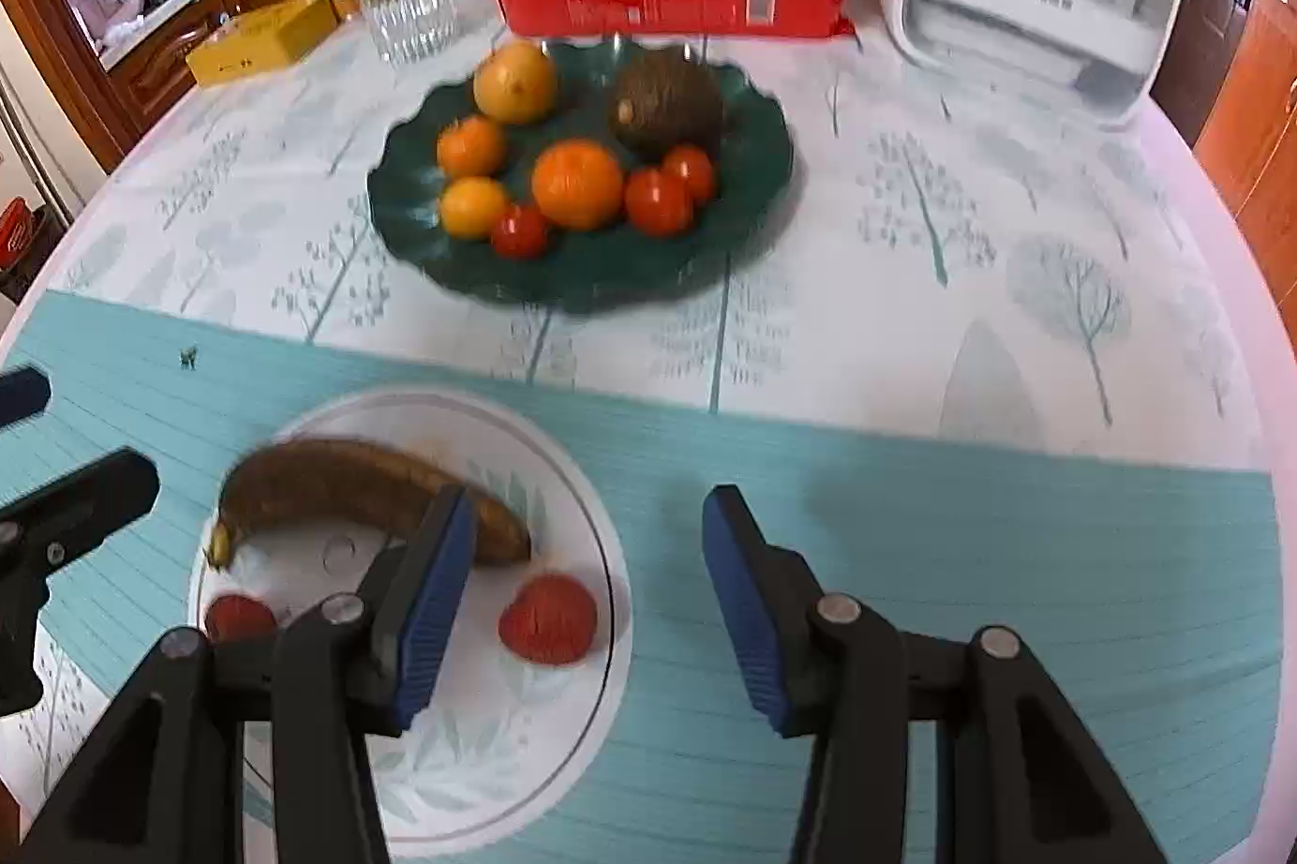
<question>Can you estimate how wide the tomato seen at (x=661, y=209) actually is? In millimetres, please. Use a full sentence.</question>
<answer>The physical width of the tomato seen at (x=661, y=209) comes out to 33 millimetres.</answer>
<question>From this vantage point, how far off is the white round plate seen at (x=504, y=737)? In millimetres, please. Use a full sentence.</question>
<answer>The camera sees the white round plate seen at (x=504, y=737) at a depth of 169 millimetres.</answer>
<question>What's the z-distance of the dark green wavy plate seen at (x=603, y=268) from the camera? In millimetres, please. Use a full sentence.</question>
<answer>From the viewpoint of this photo, the dark green wavy plate seen at (x=603, y=268) is 268 millimetres away.</answer>
